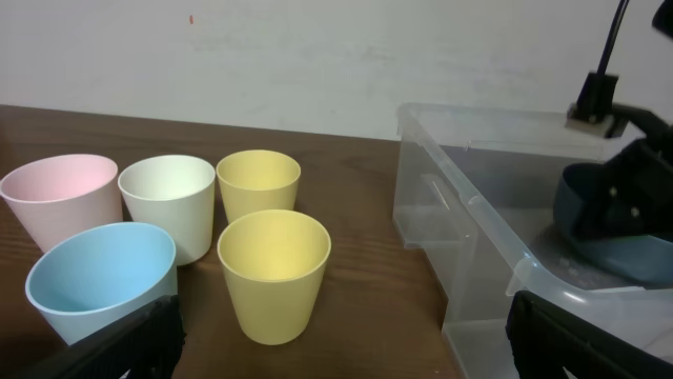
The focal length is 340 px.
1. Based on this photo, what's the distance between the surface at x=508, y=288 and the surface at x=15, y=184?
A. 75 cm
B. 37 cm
B
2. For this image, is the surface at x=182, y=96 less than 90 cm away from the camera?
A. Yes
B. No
A
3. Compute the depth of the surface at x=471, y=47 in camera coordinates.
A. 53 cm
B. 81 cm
A
